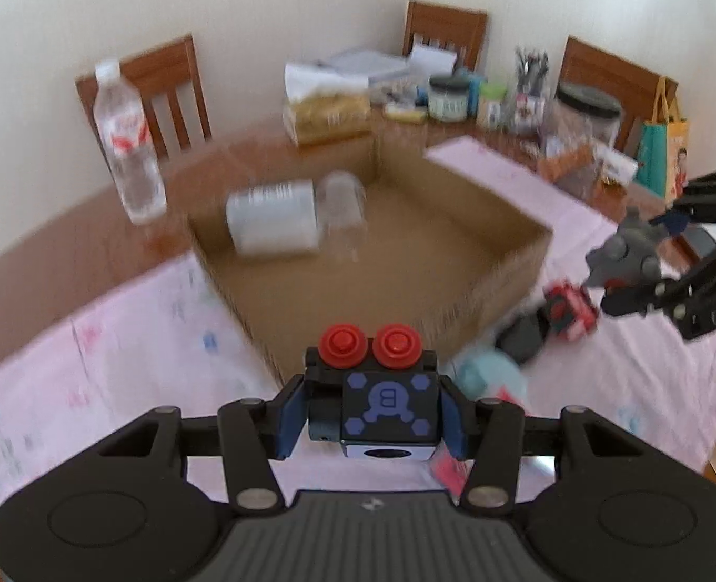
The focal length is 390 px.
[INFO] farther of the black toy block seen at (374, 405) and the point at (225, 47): The point at (225, 47).
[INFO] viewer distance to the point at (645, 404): 26 centimetres.
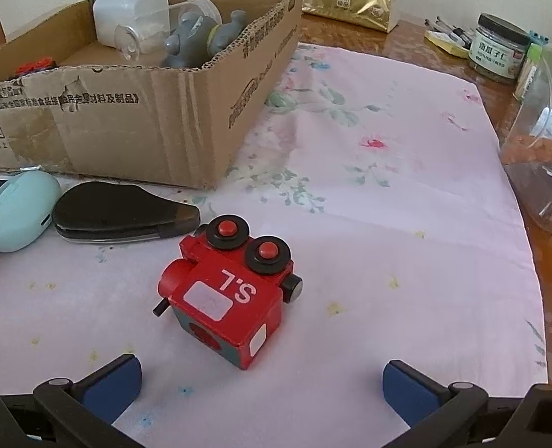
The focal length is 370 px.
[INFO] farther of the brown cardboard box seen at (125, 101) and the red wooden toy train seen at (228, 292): The brown cardboard box.
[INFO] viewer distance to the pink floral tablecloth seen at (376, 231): 20 centimetres.
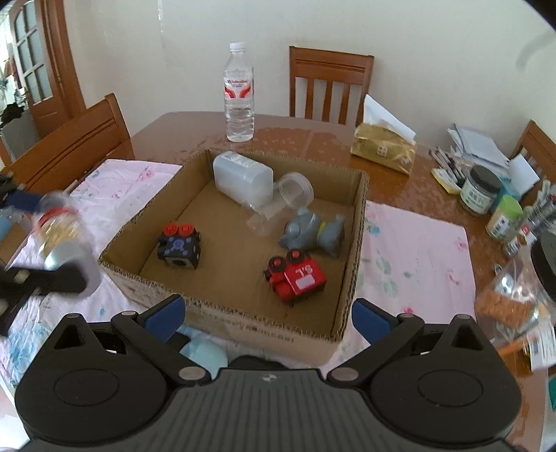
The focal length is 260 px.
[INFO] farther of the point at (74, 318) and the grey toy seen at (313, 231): The grey toy seen at (313, 231).
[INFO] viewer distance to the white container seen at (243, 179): 33 centimetres.
